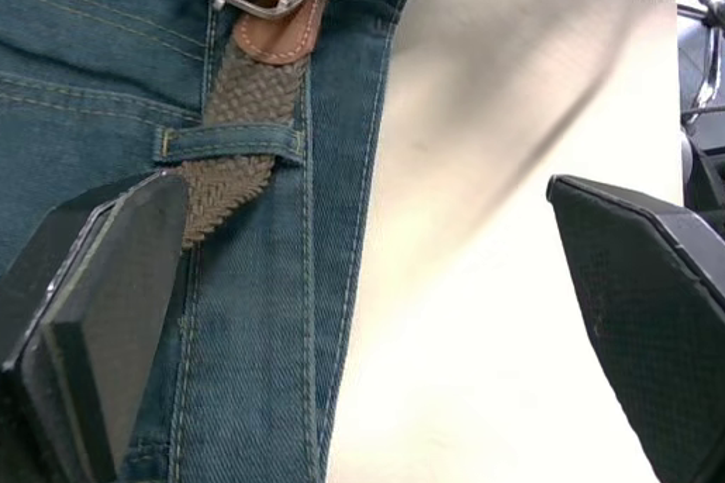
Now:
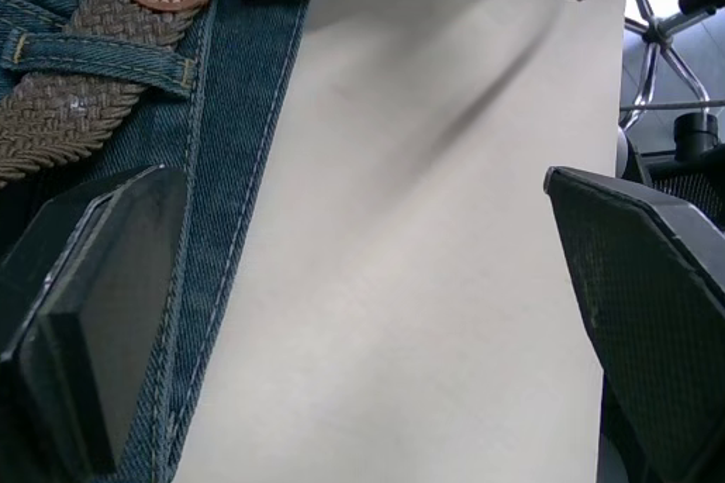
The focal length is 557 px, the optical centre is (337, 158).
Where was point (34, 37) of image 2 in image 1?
[176, 132]
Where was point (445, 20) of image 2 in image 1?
[509, 58]
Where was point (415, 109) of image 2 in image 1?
[491, 146]
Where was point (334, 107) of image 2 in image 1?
[417, 154]
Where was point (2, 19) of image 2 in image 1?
[146, 121]
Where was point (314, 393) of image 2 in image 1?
[430, 418]
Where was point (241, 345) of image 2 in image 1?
[362, 379]
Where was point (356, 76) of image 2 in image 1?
[434, 123]
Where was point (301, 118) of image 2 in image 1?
[390, 168]
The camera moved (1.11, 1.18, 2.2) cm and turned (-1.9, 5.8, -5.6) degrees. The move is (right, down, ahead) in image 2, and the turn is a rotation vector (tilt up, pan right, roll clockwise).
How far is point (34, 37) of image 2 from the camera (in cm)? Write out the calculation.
Match in image 1: (176, 132)
Lens distortion: small
With the camera's turn undone = (176, 132) rotated by (1.9, -5.8, 5.6) degrees = (117, 93)
Shift in x = 117 - 34 = 83 px
Pixels from centre = 117 - 337 = -220 px
Depth = (focal length * move right - pixels from centre * move ahead) / shift = (557 * 1.11 - (-220) * 2.2) / 83 = (618.27 - (-484)) / 83 = 1102.27 / 83 = 13.3 cm
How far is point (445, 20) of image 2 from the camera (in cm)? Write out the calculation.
Match in image 1: (509, 58)
Lens distortion: small
With the camera's turn undone = (509, 58) rotated by (1.9, -5.8, 5.6) degrees = (459, 56)
Shift in y = 56 - 20 = 36 px
Pixels from centre = 56 - 158 = -102 px
Depth = (focal length * move down - pixels from centre * move ahead) / shift = (557 * 1.18 - (-102) * 2.2) / 36 = (657.26 - (-224.4)) / 36 = 881.66 / 36 = 24.5 cm
